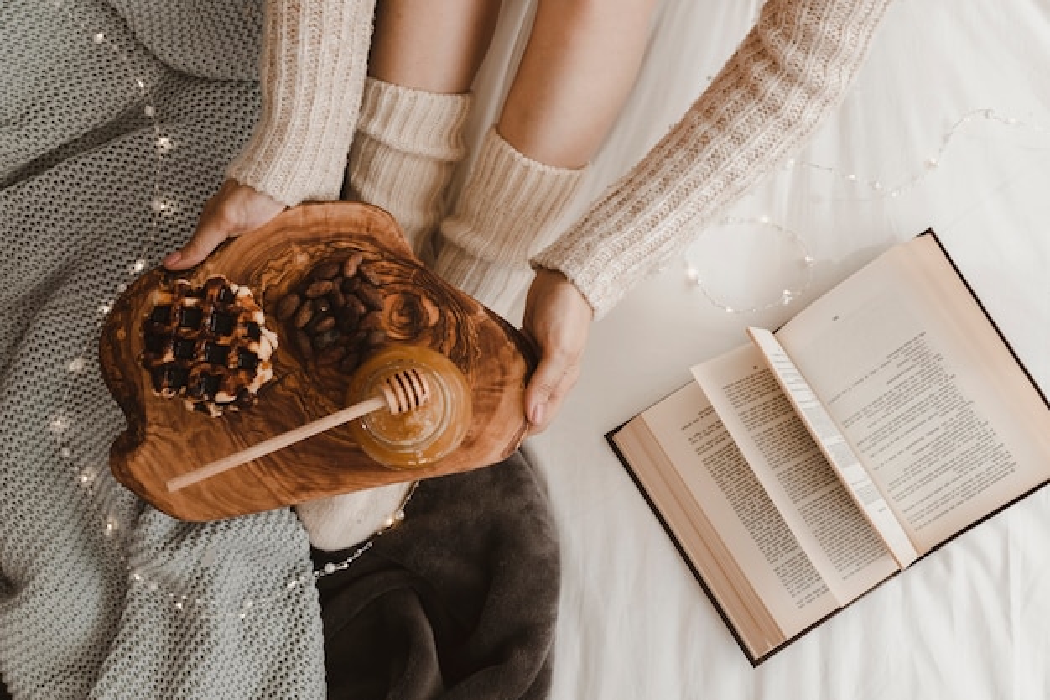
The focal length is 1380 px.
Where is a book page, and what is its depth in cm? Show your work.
Pixel: (738, 511)
Edges: (665, 400), (812, 621)
Size in the image = √((812 − 665)² + (621 − 400)²) = 265 px
True size ≈ 21.8 cm
Distance from the camera = focal length × true size ÷ size in the image = 1380 × 21.8 ÷ 265 = 113.5 cm
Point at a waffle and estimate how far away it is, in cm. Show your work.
Pixel: (207, 344)
Edges: (156, 289), (254, 402)
Size in the image = √((254 − 156)² + (402 − 289)²) = 150 px
True size ≈ 9.8 cm
Distance from the camera = focal length × true size ÷ size in the image = 1380 × 9.8 ÷ 150 = 90.2 cm
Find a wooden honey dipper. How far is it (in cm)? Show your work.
Pixel: (388, 398)
Edges: (166, 485), (425, 381)
Size in the image = √((425 − 166)² + (485 − 381)²) = 279 px
True size ≈ 17.6 cm
Distance from the camera = focal length × true size ÷ size in the image = 1380 × 17.6 ÷ 279 = 87.1 cm
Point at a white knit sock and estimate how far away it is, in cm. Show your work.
Pixel: (502, 222)
Edges: (470, 294), (529, 158)
Size in the image = √((529 − 470)² + (294 − 158)²) = 148 px
True size ≈ 11.6 cm
Distance from the camera = focal length × true size ÷ size in the image = 1380 × 11.6 ÷ 148 = 108.2 cm
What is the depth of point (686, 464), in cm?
113.7
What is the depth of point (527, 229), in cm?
108.3
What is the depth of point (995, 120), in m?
1.154
